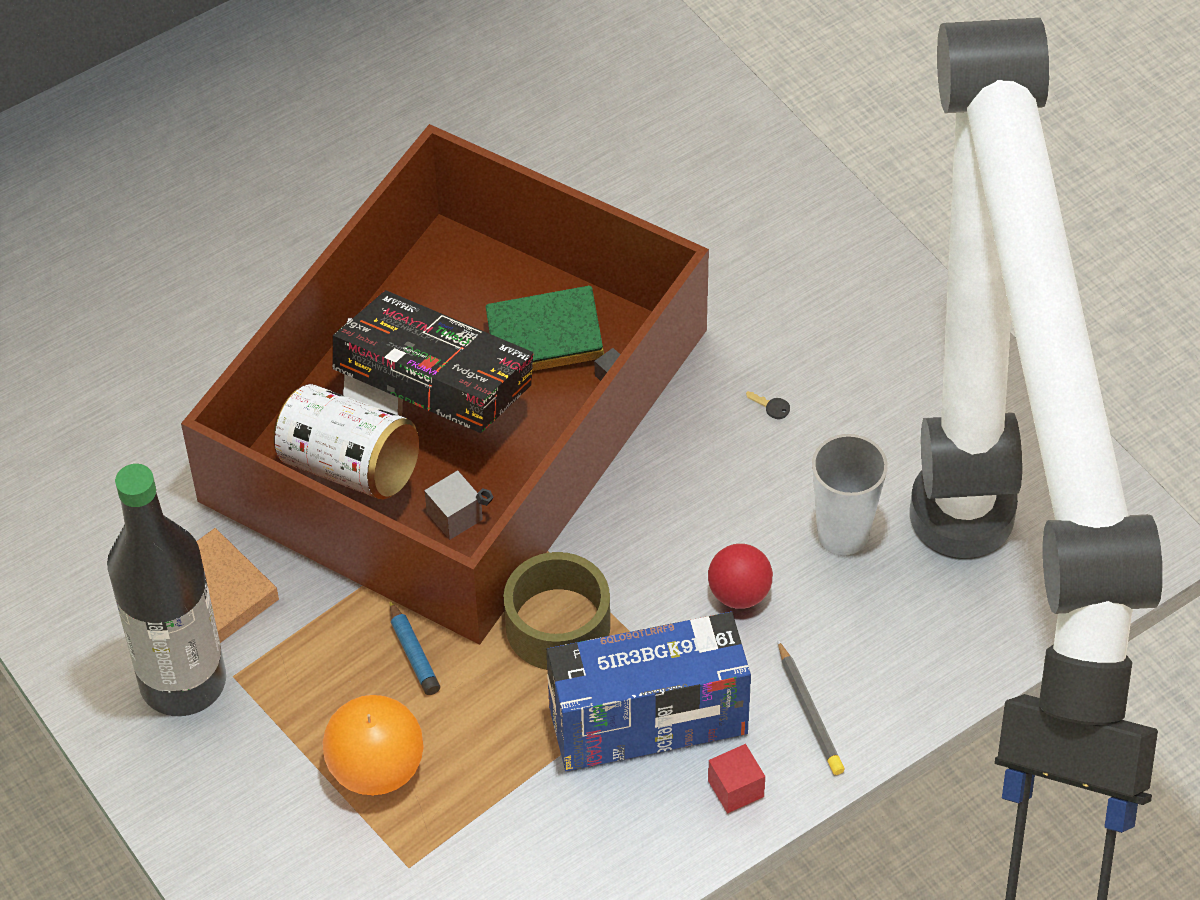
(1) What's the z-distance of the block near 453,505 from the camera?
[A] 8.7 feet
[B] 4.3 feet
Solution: A
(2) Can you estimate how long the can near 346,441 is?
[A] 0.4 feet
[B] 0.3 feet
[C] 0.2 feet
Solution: A
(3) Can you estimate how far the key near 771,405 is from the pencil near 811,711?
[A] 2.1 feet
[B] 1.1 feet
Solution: B
